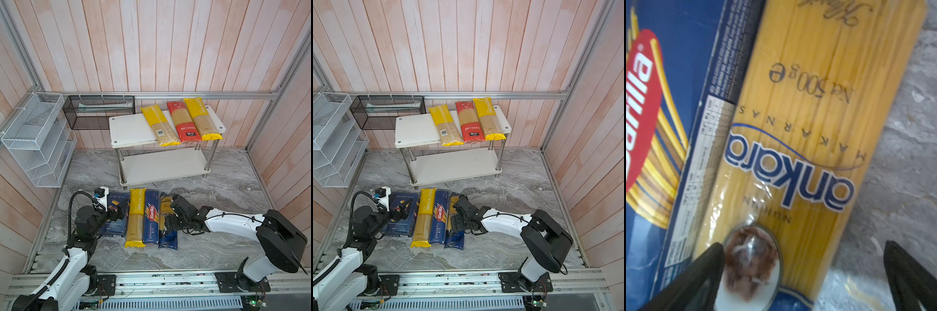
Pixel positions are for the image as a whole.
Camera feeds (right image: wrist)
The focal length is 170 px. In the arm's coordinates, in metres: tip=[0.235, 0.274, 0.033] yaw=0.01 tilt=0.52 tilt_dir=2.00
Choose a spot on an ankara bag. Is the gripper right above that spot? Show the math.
Ankara bag: pixel (809, 121)
Where the gripper would land: (801, 251)
Gap right in the picture ≈ 0.006 m
Gap up in the picture ≈ 0.066 m
Picture right, in the arm's axes = (cos(yaw), sin(yaw)) = (cos(0.01), sin(0.01)) = (1.000, 0.010)
Picture up, in the arm's axes = (-sin(yaw), cos(yaw)) = (-0.010, 1.000)
Move = gap right × picture right + gap up × picture up = 0.006 × (1.000, 0.010) + 0.066 × (-0.010, 1.000) = (0.005, 0.066) m
Target = tip + move = (0.235, 0.274) + (0.005, 0.066) = (0.240, 0.340) m
Length of the move = √(0.005² + 0.066²) = 0.066 m
Lined up (within 0.02 m)? 0.066 ≥ 0.02, so no
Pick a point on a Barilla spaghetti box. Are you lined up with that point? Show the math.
Barilla spaghetti box: pixel (634, 113)
Where the gripper would land: (801, 251)
Gap right in the picture ≈ -0.082 m
Gap up in the picture ≈ 0.070 m
Picture right, in the arm's axes = (cos(yaw), sin(yaw)) = (cos(0.01), sin(0.01)) = (1.000, 0.010)
Picture up, in the arm's axes = (-sin(yaw), cos(yaw)) = (-0.010, 1.000)
Move = gap right × picture right + gap up × picture up = -0.082 × (1.000, 0.010) + 0.070 × (-0.010, 1.000) = (-0.083, 0.069) m
Target = tip + move = (0.235, 0.274) + (-0.083, 0.069) = (0.152, 0.343) m
Length of the move = √((-0.083)² + 0.069²) = 0.108 m
Lined up (within 0.02 m)? 0.108 ≥ 0.02, so no
